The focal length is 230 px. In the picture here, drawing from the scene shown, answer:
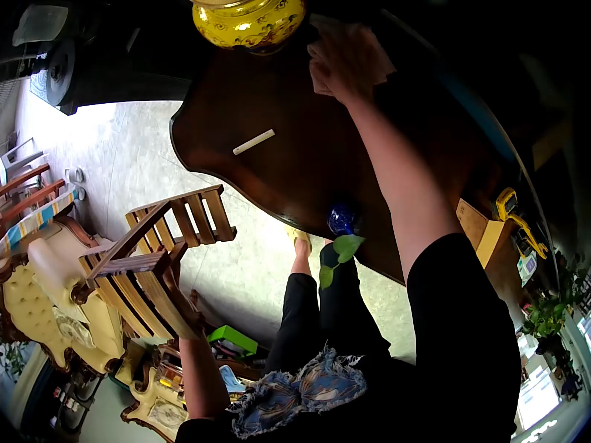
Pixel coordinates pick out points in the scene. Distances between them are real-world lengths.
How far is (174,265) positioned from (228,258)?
88.9 centimetres

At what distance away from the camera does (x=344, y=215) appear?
490 millimetres

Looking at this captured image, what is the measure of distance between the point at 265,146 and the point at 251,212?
678 mm

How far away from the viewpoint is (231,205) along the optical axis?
43.42 inches

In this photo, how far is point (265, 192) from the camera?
0.52 m

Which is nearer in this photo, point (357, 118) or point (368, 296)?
point (357, 118)

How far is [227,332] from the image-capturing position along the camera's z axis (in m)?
1.21

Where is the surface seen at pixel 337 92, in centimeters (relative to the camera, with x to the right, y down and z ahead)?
(8.1, -24.8, 38.0)

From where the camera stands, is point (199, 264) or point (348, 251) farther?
point (199, 264)

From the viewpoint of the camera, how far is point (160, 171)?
1.02 metres

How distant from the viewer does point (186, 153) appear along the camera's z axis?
1.573 ft

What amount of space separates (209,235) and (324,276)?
0.24 metres

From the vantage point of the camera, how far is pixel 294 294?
0.82 m

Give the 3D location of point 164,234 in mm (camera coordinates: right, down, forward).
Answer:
(-280, 28, 430)

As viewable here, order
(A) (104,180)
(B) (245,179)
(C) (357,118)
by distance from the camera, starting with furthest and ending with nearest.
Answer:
(A) (104,180) → (B) (245,179) → (C) (357,118)

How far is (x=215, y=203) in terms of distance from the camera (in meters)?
0.41

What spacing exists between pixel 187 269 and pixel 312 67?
1.32 m

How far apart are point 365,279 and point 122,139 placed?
1.63 meters

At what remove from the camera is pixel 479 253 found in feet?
1.35

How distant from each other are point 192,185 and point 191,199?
0.77m

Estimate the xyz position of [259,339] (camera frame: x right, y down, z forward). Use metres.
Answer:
(-0.268, 0.879, 1.521)

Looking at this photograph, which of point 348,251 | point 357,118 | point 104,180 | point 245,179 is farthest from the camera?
point 104,180
